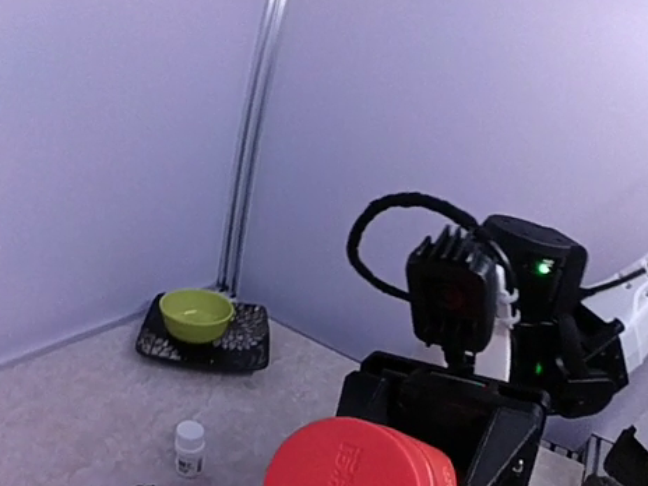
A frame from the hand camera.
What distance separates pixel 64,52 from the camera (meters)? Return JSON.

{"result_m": 0.546}

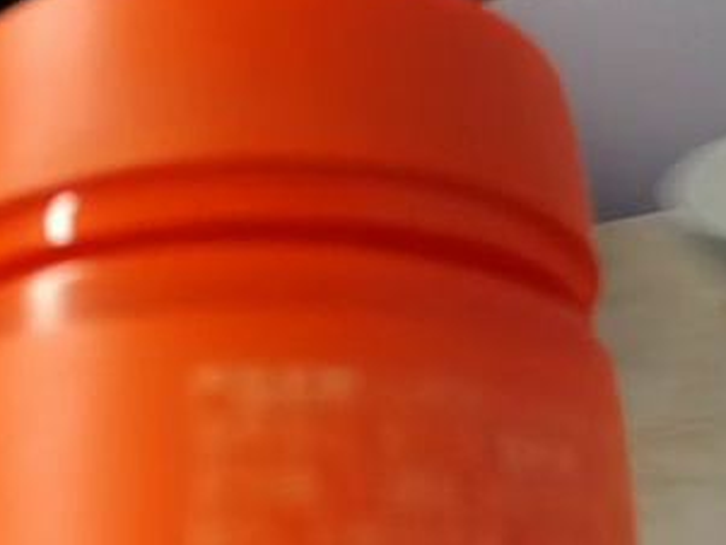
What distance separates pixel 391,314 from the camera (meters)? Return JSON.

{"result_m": 0.067}

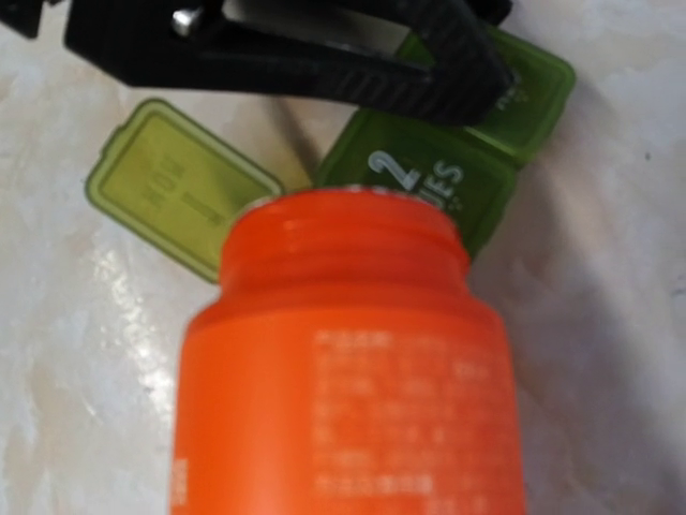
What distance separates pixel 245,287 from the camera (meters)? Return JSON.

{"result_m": 0.073}

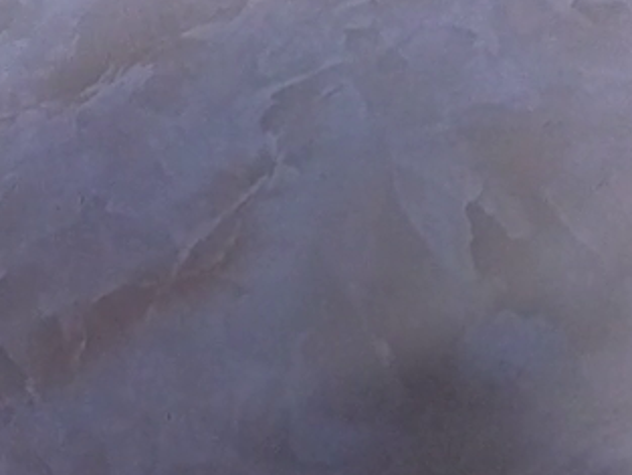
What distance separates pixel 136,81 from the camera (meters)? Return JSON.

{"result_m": 0.143}

